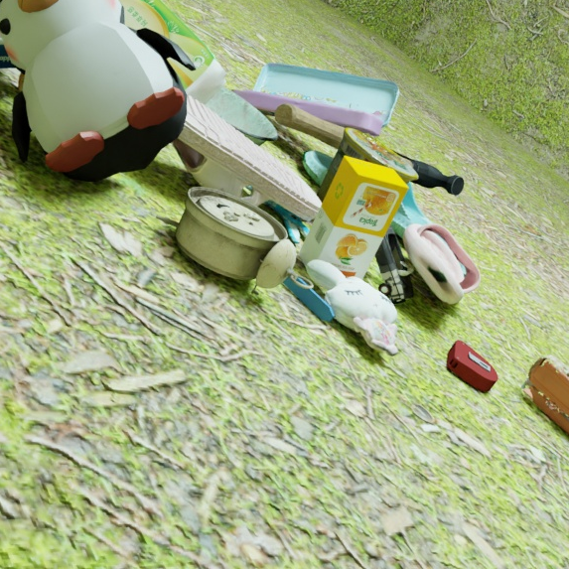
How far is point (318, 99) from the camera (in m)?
1.244
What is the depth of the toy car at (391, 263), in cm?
97.8
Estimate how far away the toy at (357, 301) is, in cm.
84.5
